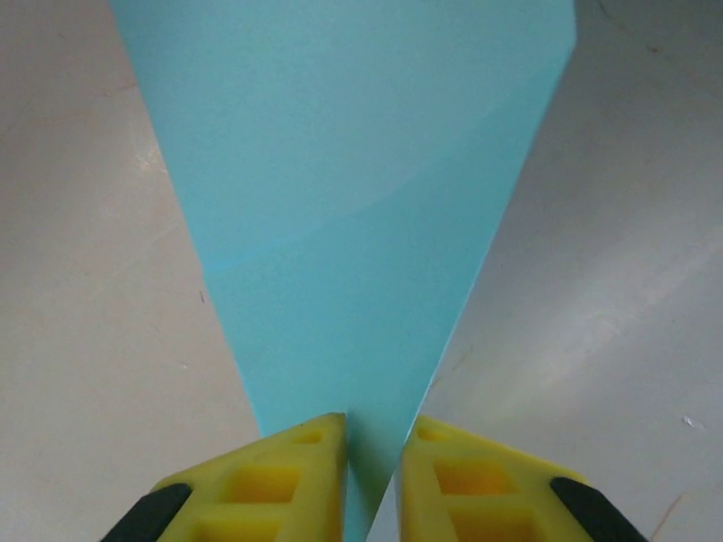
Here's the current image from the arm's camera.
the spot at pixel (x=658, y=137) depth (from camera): 3.8 inches
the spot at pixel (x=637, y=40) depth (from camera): 3.7 inches
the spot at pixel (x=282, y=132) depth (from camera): 4.1 inches
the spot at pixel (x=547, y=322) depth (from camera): 4.1 inches
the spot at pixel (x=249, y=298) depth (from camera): 4.5 inches
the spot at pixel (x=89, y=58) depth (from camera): 4.5 inches
